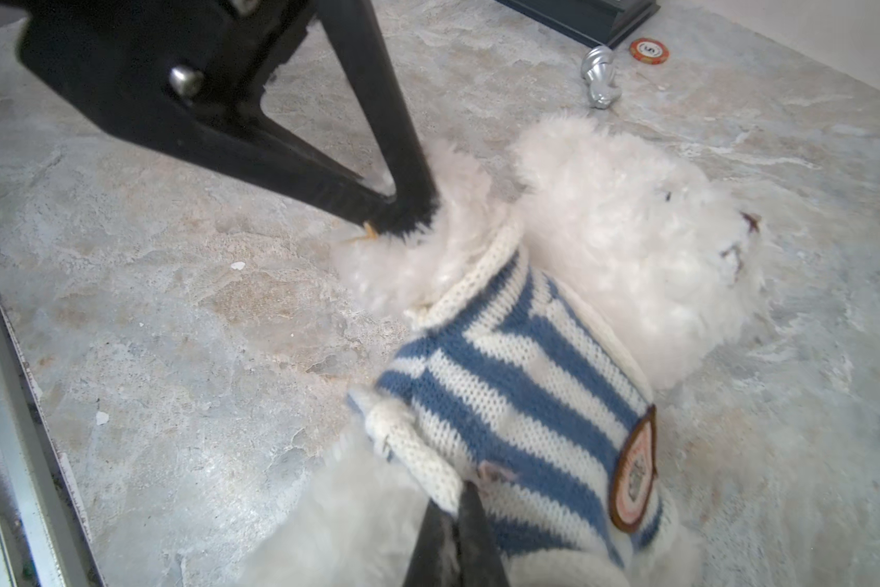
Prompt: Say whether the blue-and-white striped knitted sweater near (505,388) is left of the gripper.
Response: Nope

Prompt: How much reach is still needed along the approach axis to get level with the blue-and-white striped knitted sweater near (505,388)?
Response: It's 1.7 centimetres.

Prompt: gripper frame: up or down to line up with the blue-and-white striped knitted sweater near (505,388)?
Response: Move the gripper up.

